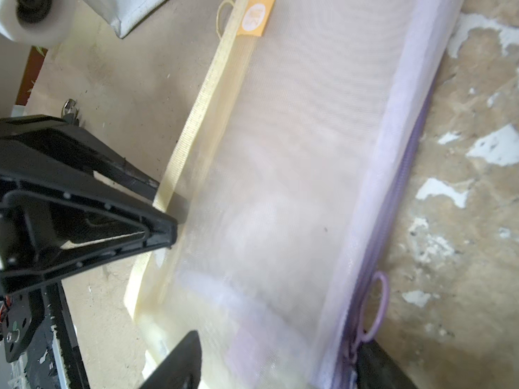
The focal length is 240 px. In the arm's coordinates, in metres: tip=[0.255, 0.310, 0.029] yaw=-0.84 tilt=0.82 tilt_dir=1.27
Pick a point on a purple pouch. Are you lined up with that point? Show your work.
Purple pouch: pixel (399, 146)
Spot straight below the gripper: (298, 333)
Offset right in the picture ≈ 0.050 m
Offset up in the picture ≈ 0.076 m
Picture right, in the arm's axes = (cos(yaw), sin(yaw)) = (cos(-0.84), sin(-0.84)) = (0.667, -0.745)
Picture up, in the arm's axes = (-sin(yaw), cos(yaw)) = (0.745, 0.667)
Move = offset right × picture right + offset up × picture up = 0.050 × (0.667, -0.745) + 0.076 × (0.745, 0.667) = (0.090, 0.013) m
New position = tip + move = (0.255, 0.310) + (0.090, 0.013) = (0.345, 0.323) m
Distance to move = √(0.090² + 0.013²) = 0.091 m
Lined up (within 0.02 m)? 0.091 ≥ 0.02, so no
